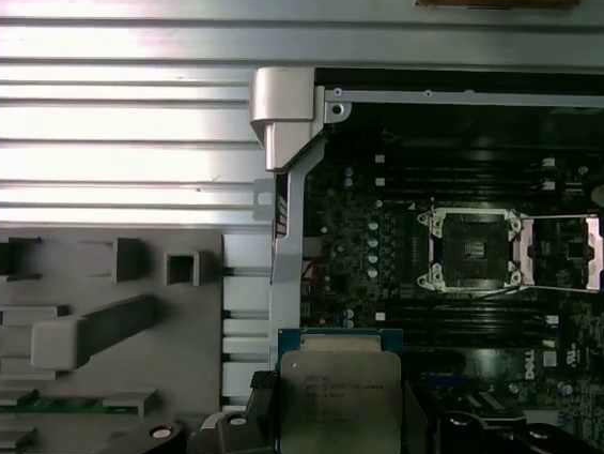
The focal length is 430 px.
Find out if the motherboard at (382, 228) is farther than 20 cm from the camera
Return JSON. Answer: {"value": true}
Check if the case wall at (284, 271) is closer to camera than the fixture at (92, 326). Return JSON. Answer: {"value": true}
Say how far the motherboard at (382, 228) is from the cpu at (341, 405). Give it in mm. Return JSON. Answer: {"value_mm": 242}
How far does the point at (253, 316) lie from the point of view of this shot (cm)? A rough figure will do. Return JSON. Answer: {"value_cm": 40}
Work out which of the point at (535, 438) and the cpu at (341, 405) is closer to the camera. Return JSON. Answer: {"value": "point at (535, 438)"}
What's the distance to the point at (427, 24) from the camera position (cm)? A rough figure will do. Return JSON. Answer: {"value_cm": 41}
